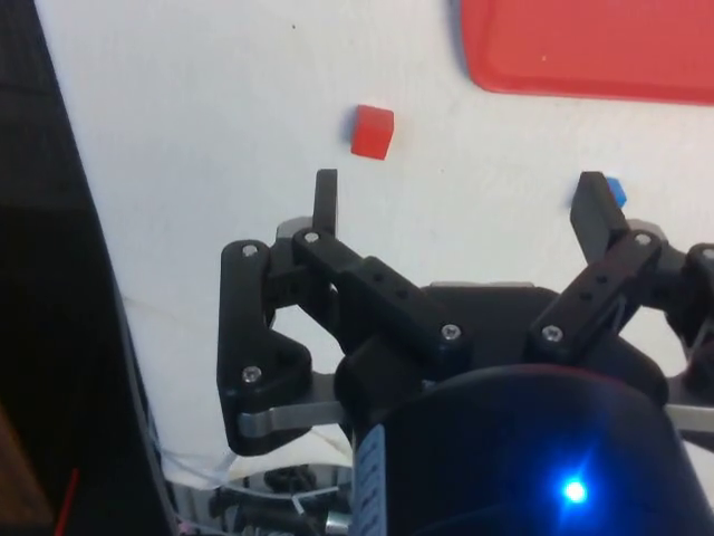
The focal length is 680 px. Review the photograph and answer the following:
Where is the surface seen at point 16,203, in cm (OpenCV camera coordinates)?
(-69.8, -15.5, 139.3)

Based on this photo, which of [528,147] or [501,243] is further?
[501,243]

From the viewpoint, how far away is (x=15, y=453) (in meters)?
0.856

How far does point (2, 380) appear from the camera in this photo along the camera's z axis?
1253 mm

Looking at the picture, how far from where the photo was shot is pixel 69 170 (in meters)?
1.359

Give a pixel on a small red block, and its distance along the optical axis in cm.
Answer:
(372, 132), 52.7 cm

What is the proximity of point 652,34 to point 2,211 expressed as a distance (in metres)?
1.318

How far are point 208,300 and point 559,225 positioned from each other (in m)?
0.348

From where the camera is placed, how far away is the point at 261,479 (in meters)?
0.890

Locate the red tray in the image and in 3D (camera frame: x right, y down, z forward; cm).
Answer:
(591, 44), at (17.0, -17.3, 50.1)

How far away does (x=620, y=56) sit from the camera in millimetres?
508

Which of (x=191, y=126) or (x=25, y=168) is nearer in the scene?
(x=191, y=126)

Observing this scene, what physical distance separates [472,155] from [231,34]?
0.215 m

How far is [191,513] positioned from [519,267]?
59.7 cm

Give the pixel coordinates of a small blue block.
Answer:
[615, 189]

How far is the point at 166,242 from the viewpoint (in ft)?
2.082

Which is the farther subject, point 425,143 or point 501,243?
point 501,243

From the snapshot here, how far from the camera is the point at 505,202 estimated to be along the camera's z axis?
0.604m

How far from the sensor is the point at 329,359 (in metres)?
0.737

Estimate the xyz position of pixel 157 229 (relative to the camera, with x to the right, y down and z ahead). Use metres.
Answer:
(-0.185, -0.046, 0.625)
